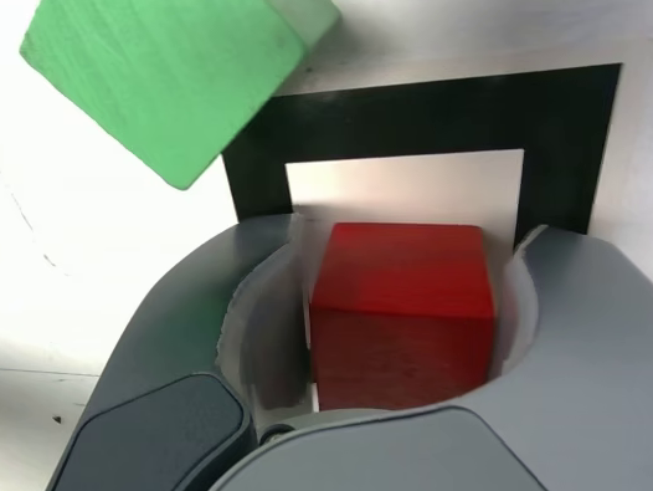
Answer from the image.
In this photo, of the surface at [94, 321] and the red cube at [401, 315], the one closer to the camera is the red cube at [401, 315].
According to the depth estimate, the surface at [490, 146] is 12.4cm from the camera.
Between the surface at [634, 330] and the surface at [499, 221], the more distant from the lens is the surface at [499, 221].
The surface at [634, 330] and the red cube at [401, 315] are 4.6cm apart.
